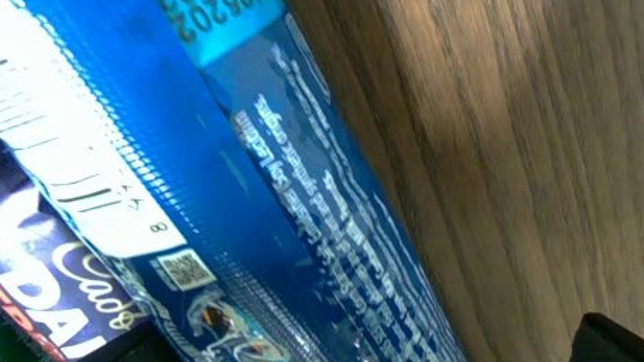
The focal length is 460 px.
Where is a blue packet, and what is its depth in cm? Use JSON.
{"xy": [182, 144], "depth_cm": 5.5}
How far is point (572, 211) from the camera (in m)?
0.12
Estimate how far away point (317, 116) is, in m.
0.07
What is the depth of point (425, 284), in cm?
9.2
